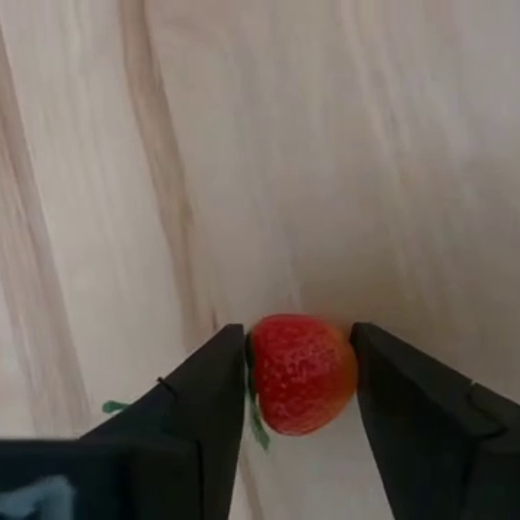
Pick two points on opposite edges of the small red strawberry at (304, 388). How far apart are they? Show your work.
Actual span ≈ 2.5 cm
Edge pixels: (304, 315), (304, 434)
Span in the image = 434 − 315 = 119 px
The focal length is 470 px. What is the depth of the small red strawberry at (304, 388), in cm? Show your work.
Distance = focal length × actual span ÷ span in the image = 470 × 2.5 ÷ 119 = 9.9 cm
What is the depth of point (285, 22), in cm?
10.7
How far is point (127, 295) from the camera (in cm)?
12.6
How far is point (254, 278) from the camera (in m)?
0.116
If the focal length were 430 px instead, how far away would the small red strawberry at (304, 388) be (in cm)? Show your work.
Distance = focal length × actual span ÷ span in the image = 430 × 2.5 ÷ 119 = 9.0 cm
